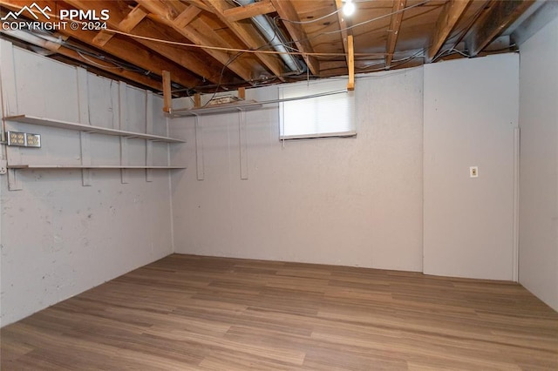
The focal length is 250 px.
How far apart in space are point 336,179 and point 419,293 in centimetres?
151

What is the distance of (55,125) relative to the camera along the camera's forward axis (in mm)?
2400

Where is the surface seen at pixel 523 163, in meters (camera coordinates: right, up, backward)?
(2.41, 0.22, -2.47)

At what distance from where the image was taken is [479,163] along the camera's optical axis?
8.70 feet

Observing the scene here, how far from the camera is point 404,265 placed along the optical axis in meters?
3.03

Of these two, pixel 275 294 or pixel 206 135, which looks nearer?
pixel 275 294

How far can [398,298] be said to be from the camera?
7.84 feet

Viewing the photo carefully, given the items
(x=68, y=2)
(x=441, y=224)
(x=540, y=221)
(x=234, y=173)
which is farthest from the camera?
(x=234, y=173)

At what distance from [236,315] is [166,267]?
1.67 metres

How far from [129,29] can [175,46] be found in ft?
2.04

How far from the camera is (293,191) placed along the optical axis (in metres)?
3.38

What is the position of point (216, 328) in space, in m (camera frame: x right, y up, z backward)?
(-0.50, -1.15, -2.01)

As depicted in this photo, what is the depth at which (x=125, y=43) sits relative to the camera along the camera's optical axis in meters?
2.62

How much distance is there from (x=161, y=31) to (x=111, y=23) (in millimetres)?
530

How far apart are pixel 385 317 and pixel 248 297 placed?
126 centimetres

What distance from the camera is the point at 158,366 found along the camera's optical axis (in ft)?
5.38

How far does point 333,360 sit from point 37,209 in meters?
2.86

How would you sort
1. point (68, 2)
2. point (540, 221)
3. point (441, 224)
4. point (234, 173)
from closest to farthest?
point (68, 2)
point (540, 221)
point (441, 224)
point (234, 173)

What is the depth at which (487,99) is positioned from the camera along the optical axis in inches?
103

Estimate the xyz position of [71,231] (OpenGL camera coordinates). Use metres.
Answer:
(-2.17, -0.48, -2.61)

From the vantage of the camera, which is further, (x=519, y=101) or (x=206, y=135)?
(x=206, y=135)

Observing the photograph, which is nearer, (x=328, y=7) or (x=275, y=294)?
(x=328, y=7)

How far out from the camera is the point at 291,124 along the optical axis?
10.9 feet
